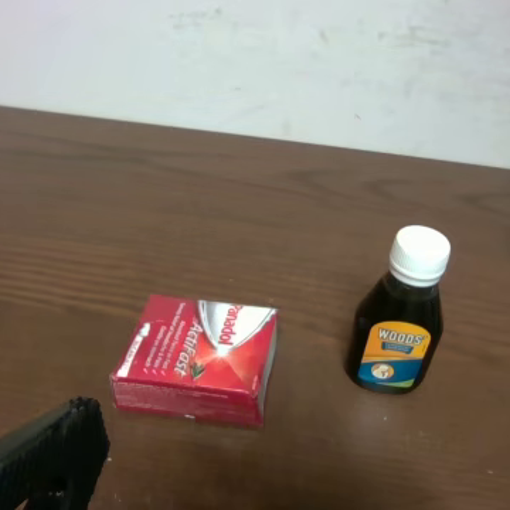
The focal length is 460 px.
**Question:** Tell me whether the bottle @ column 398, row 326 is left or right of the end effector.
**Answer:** right

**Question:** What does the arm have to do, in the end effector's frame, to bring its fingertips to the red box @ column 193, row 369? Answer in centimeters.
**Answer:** left 6.7 centimeters; down 10.0 centimeters; forward 13.5 centimeters

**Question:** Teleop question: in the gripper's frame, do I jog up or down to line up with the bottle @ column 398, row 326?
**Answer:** down

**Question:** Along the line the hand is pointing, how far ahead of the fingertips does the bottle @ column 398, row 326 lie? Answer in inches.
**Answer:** approx. 5.8 inches

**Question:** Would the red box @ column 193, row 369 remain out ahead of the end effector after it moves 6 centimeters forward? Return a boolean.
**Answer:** true

